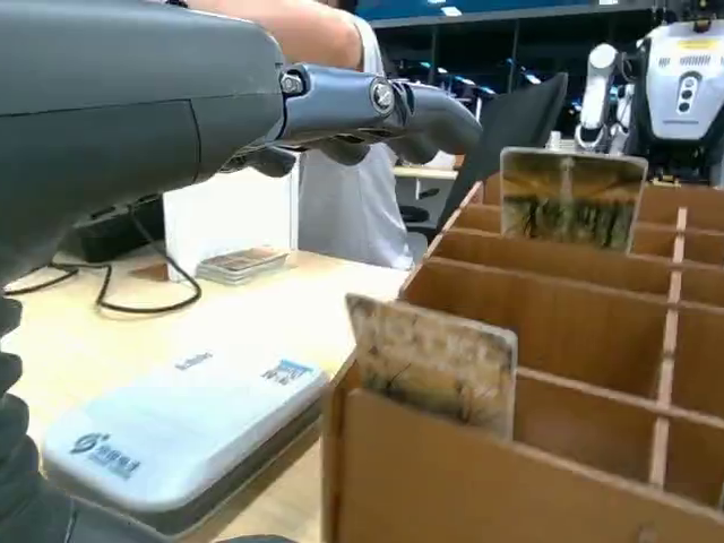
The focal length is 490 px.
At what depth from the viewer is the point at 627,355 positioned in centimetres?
17.6

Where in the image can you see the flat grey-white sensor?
[183, 423]

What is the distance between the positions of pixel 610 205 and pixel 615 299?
35 millimetres

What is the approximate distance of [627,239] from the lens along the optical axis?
18.6 cm

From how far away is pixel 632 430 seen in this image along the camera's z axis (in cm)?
13.9

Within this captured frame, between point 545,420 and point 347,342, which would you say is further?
point 347,342

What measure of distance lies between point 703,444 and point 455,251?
0.11 m

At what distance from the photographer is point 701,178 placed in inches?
65.22

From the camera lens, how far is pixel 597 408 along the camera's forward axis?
143 millimetres

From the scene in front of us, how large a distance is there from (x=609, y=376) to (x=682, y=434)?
4.9 centimetres

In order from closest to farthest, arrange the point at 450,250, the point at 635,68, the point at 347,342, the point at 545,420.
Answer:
the point at 545,420
the point at 450,250
the point at 347,342
the point at 635,68

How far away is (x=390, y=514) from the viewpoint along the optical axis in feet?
0.53

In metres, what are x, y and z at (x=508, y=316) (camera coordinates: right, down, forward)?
(0.057, 0.017, 0.193)

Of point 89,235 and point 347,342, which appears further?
point 89,235

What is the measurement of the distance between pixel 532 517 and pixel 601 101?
1854 mm

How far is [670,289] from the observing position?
173mm

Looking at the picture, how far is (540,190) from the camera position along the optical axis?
189mm

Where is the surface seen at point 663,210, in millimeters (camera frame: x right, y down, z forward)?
(129, -26, 214)
